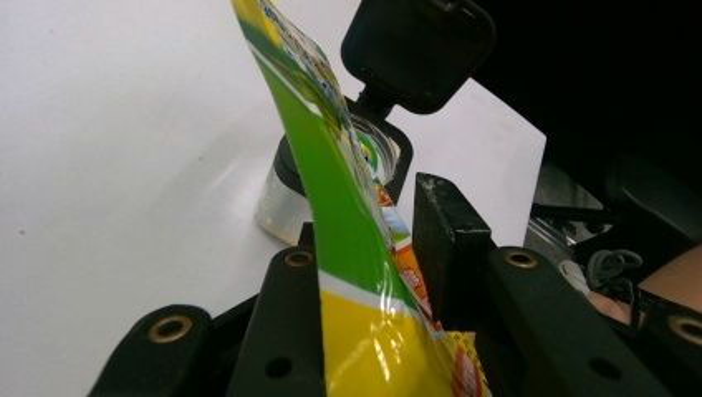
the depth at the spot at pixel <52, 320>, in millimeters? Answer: approx. 185 millimeters
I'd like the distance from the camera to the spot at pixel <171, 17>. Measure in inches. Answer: approx. 12.3 inches
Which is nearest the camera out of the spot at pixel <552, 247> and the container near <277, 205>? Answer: the container near <277, 205>
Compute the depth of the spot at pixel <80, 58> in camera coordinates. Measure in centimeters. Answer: approx. 26.0 centimeters
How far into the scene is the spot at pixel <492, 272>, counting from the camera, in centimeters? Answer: approx. 7.2 centimeters
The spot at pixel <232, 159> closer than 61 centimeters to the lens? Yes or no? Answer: yes
